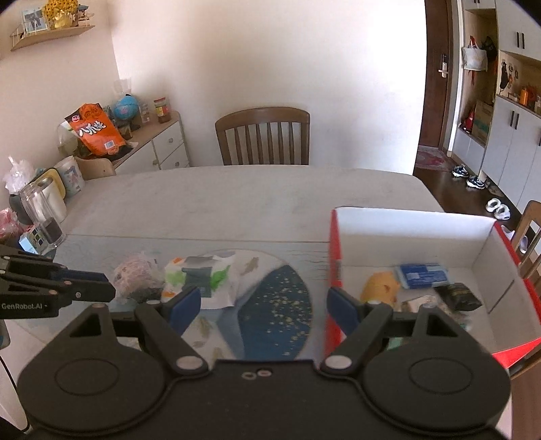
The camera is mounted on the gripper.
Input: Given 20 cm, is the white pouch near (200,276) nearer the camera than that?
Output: no
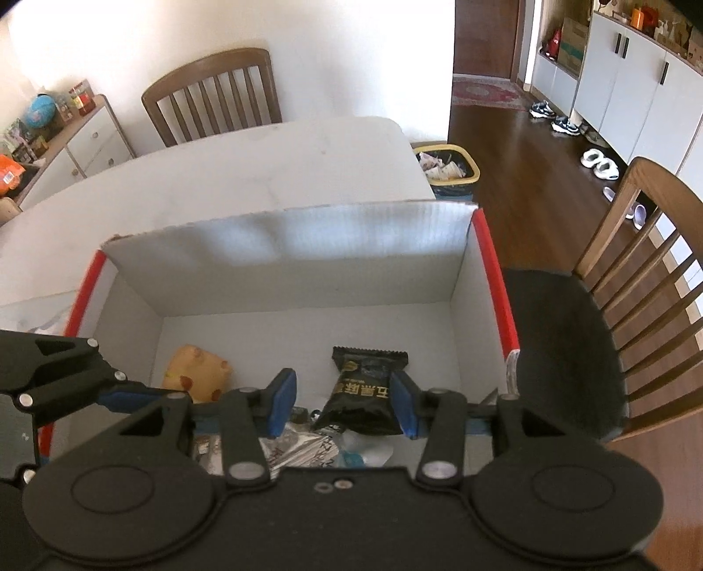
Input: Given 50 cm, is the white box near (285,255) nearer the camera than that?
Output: yes
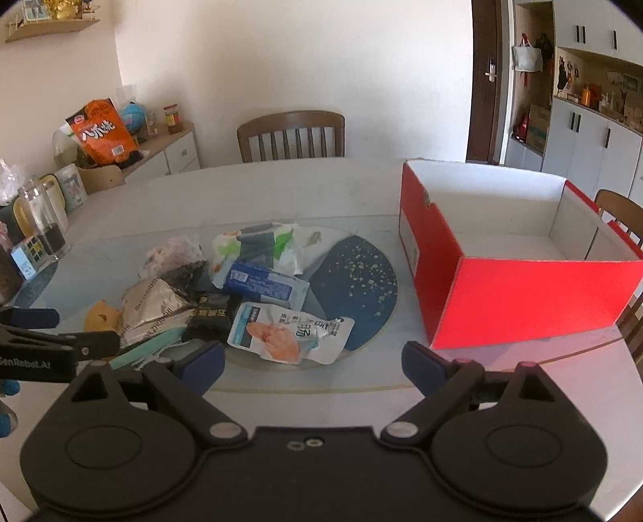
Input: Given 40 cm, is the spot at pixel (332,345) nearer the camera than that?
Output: yes
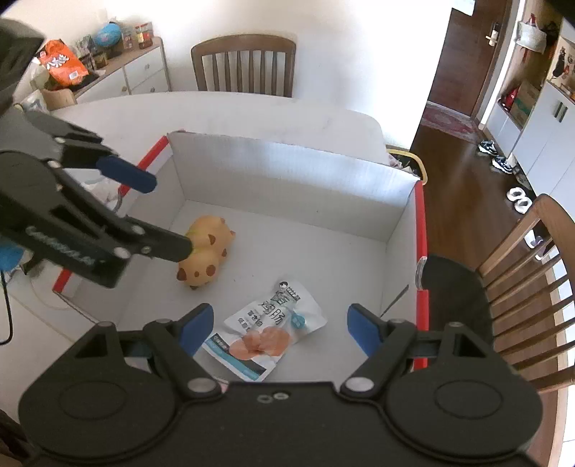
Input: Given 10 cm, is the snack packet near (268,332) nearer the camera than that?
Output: no
